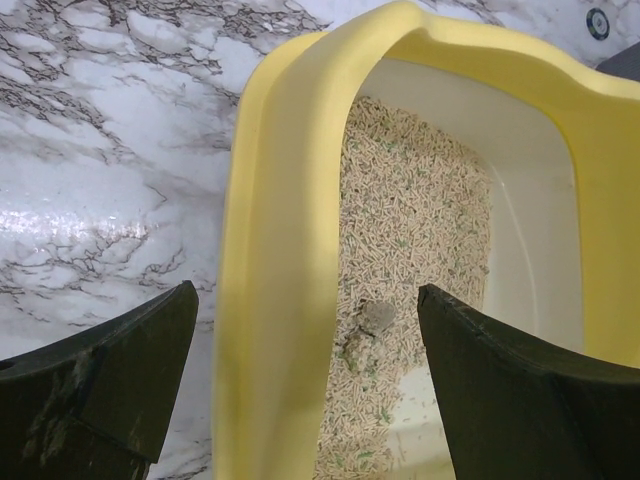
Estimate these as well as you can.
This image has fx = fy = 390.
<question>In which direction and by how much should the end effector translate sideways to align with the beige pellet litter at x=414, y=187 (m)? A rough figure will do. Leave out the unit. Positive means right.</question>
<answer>0.08</answer>
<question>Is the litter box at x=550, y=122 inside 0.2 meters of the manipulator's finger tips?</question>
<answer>nope</answer>
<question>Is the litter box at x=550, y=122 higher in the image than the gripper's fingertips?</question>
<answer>yep</answer>
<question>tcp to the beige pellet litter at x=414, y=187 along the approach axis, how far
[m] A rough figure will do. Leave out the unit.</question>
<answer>0.17</answer>
